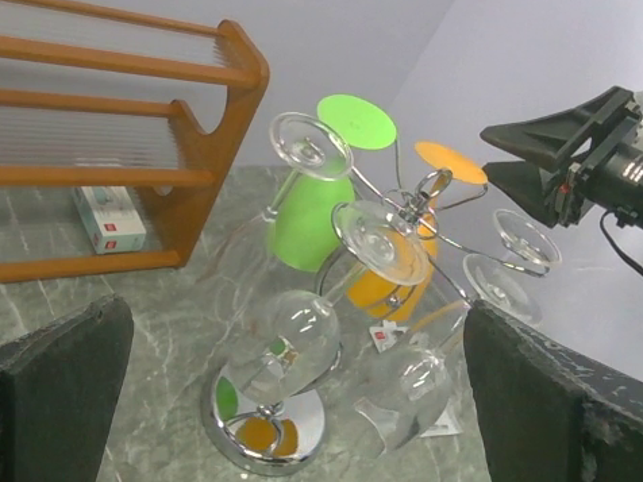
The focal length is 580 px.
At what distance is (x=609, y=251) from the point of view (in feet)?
2.73

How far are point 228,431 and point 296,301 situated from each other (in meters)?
0.24

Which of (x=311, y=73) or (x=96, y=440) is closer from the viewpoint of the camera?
(x=96, y=440)

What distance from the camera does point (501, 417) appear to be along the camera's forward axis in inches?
4.61

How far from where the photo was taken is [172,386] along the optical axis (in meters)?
0.64

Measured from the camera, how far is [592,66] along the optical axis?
82.9 centimetres

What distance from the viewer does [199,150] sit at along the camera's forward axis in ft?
2.24

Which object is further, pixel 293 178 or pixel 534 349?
pixel 293 178

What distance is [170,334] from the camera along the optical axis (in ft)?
2.25

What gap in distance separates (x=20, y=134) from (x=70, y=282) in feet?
0.58

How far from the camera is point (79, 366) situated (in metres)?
0.12

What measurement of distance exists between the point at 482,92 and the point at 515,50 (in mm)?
82

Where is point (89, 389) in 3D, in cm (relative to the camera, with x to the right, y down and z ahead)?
(-4.8, 3.1, 12.1)

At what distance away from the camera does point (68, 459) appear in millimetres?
111

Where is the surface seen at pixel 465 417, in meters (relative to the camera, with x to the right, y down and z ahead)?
(0.198, 0.244, 0.804)

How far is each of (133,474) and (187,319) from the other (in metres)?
0.20

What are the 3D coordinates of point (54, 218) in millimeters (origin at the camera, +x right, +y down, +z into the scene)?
(-335, -29, 729)

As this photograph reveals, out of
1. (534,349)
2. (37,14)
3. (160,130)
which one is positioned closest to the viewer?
(534,349)

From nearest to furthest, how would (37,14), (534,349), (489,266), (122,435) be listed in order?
1. (534,349)
2. (489,266)
3. (37,14)
4. (122,435)

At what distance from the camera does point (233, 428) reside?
24.09 inches

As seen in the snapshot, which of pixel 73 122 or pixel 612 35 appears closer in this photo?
pixel 73 122

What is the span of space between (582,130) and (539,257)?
0.11m

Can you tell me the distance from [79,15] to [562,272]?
734 millimetres
